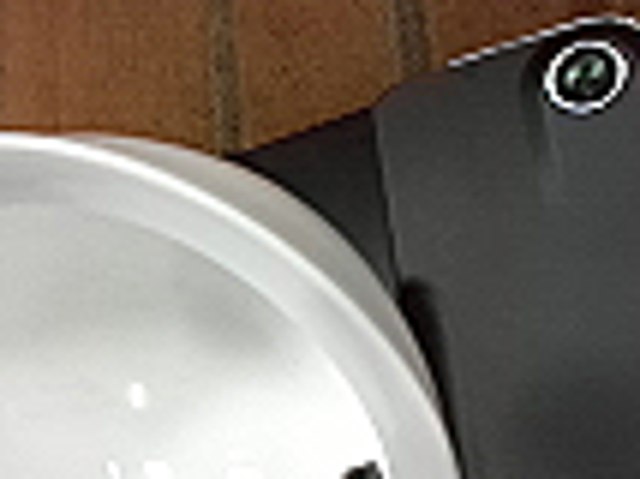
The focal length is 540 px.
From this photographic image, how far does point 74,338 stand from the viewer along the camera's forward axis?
0.534 feet

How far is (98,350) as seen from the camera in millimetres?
164

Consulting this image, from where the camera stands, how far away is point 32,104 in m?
1.09

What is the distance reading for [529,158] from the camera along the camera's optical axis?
41.8 cm

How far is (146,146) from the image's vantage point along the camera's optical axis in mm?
130

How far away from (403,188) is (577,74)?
154mm

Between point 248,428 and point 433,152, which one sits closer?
point 248,428

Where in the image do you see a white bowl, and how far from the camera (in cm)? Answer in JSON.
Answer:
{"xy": [104, 362], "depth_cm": 16.5}

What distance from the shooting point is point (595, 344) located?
0.38 m

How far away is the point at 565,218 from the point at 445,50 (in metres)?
0.41

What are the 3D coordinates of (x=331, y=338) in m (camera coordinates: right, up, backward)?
(0.003, -0.023, -0.125)

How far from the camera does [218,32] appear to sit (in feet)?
2.96

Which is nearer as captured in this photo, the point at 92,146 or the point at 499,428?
the point at 92,146

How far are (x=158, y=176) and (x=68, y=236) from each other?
43mm

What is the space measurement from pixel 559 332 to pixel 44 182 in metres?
0.36

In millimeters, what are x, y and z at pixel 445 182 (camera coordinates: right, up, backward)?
(104, 47, -446)

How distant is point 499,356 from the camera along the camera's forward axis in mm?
404

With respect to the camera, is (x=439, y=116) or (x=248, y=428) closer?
(x=248, y=428)
